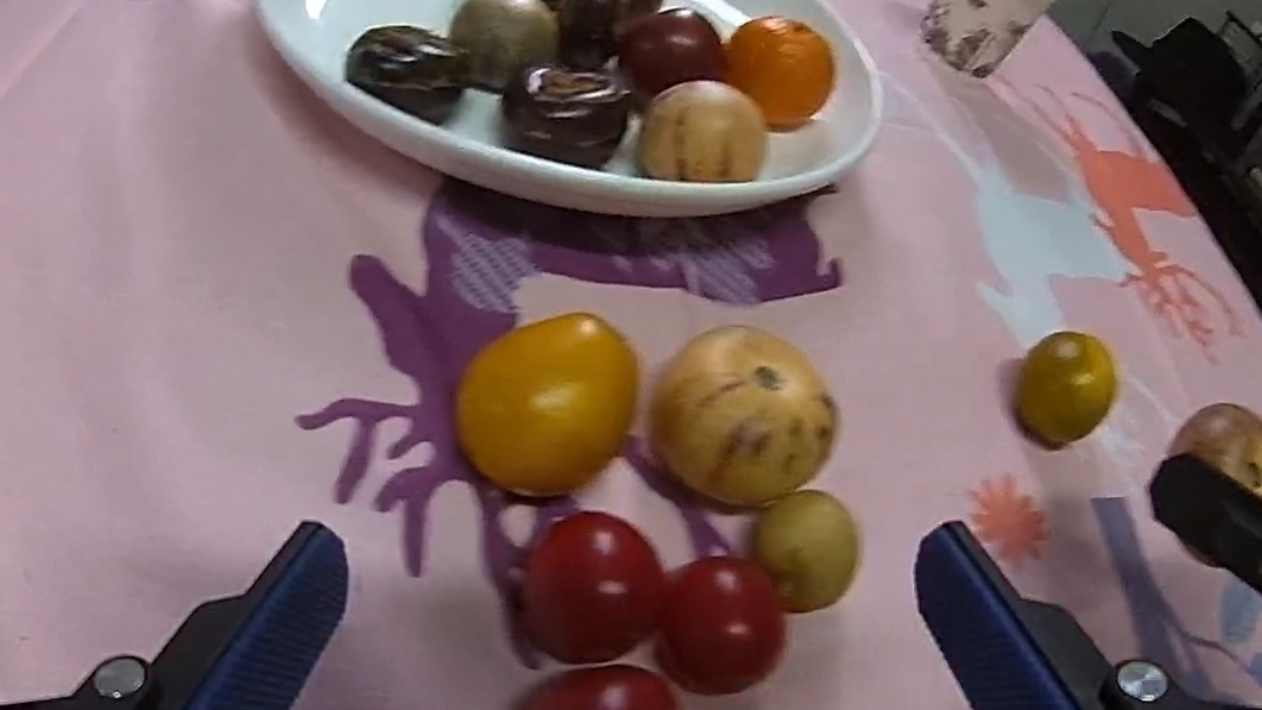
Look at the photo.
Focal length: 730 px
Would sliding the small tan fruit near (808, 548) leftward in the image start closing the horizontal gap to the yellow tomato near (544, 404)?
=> Yes.
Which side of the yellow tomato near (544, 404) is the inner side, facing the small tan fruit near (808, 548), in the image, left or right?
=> Right.
